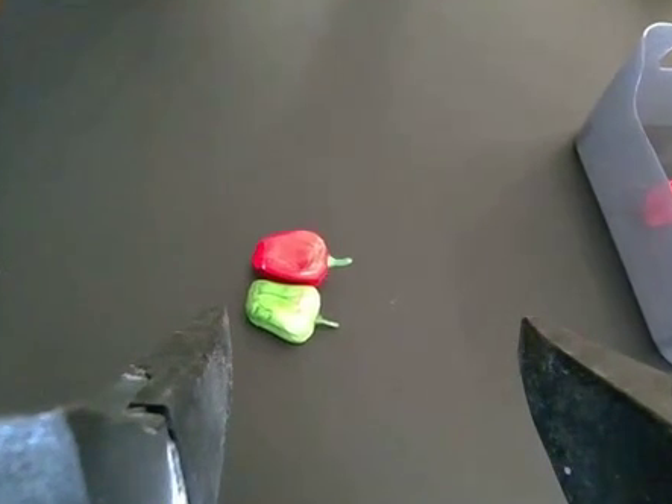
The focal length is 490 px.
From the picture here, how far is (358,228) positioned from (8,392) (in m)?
0.190

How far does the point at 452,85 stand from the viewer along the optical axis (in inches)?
13.77

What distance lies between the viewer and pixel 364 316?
0.265 m

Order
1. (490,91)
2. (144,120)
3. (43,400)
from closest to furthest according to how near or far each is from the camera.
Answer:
(43,400) < (144,120) < (490,91)

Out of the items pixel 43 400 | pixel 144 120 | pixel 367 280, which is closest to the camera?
pixel 43 400

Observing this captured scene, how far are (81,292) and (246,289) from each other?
82 millimetres

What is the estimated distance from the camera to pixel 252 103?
0.318 metres

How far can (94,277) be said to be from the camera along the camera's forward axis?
0.255 meters

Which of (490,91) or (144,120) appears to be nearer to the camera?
(144,120)

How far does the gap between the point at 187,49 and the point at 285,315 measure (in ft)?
0.660

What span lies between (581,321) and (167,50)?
0.310 meters

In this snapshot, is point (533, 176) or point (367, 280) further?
point (533, 176)

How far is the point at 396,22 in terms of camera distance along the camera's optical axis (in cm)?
37.0

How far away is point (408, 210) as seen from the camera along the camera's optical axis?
0.298 meters

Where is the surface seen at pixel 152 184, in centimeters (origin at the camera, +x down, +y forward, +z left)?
(-3.8, 28.3, 10.3)

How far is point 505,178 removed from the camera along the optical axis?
0.320 metres

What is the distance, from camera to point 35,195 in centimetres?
27.1

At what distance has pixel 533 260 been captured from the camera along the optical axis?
0.967 feet

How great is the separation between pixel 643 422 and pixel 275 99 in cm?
29.7

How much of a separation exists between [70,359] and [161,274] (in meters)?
0.058

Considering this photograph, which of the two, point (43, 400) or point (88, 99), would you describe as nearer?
point (43, 400)

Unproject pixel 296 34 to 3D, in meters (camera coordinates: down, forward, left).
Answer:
(-0.153, 0.350, 0.027)

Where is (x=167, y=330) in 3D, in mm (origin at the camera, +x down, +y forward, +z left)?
(39, 248, 84)
